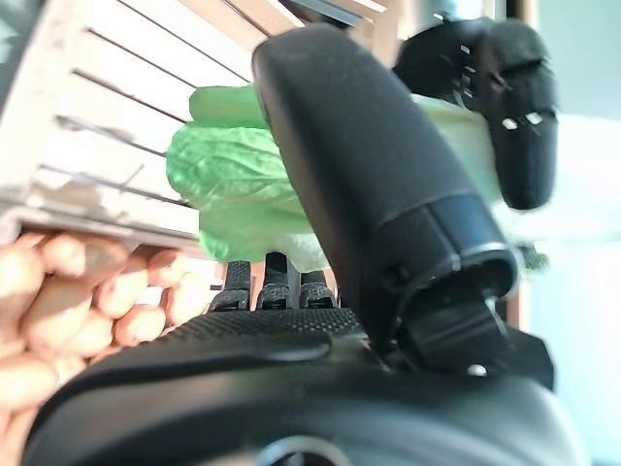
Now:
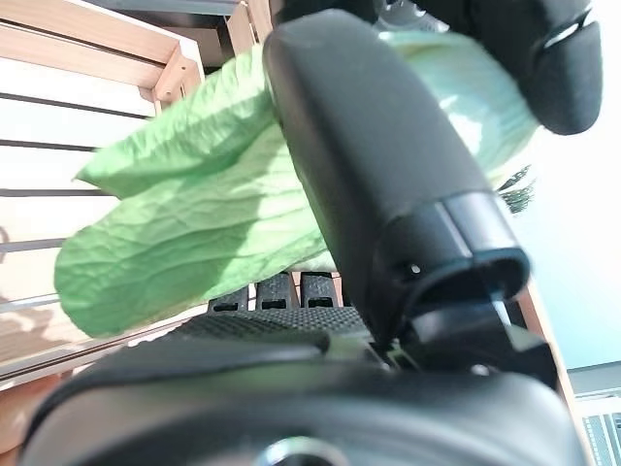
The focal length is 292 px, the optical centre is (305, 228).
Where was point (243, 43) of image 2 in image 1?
hidden
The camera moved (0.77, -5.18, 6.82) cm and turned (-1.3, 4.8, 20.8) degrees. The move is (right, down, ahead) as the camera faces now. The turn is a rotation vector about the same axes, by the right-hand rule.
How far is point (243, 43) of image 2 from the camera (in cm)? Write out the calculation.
Match in image 1: hidden, so can't triangulate
Estimated depth: about 43.7 cm
